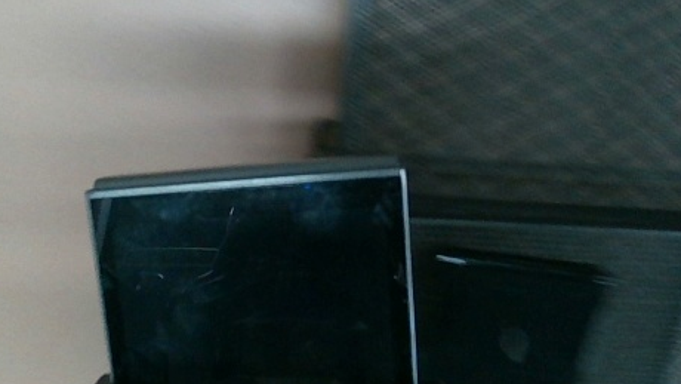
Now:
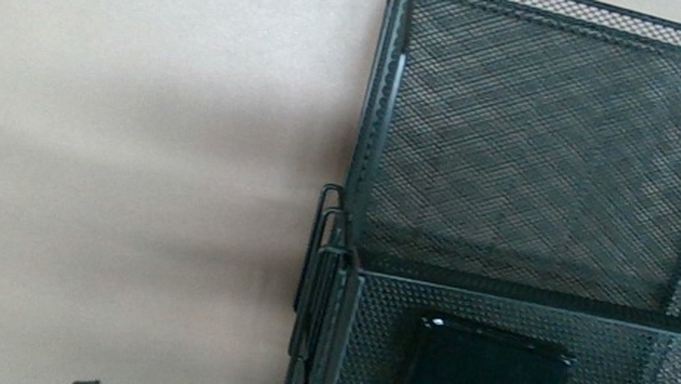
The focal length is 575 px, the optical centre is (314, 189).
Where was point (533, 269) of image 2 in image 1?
[560, 178]
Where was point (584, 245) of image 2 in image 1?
[614, 143]
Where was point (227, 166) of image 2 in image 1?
[206, 117]
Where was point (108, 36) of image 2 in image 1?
out of view
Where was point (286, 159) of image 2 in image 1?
[269, 99]
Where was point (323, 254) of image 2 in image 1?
moved
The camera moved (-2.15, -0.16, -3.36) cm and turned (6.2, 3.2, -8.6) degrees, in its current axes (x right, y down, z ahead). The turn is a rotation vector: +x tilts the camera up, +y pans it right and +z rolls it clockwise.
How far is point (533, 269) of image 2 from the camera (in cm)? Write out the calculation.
Same point in image 1: (560, 178)
Lens distortion: small
Corrected for the turn = (560, 178) rotated by (-6.2, -3.2, 8.6) degrees = (519, 274)
Shift in x = 519 - 533 = -14 px
Pixels from centre = 519 - 314 = 205 px
Depth = (focal length * move right - pixels from centre * move ahead) / shift = (575 * (-2.15) - 205 * (-3.36)) / (-14) = (-1236.25 - (-688.8)) / (-14) = -547.45 / (-14) = 39.1 cm
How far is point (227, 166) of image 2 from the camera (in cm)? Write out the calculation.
Same point in image 1: (206, 117)
Lens distortion: small
Corrected for the turn = (206, 117) rotated by (-6.2, -3.2, 8.6) degrees = (181, 161)
Shift in x = 181 - 227 = -46 px
Pixels from centre = 181 - 314 = -133 px
Depth = (focal length * move right - pixels from centre * move ahead) / shift = (575 * (-2.15) - (-133) * (-3.36)) / (-46) = (-1236.25 - 446.88) / (-46) = -1683.13 / (-46) = 36.6 cm
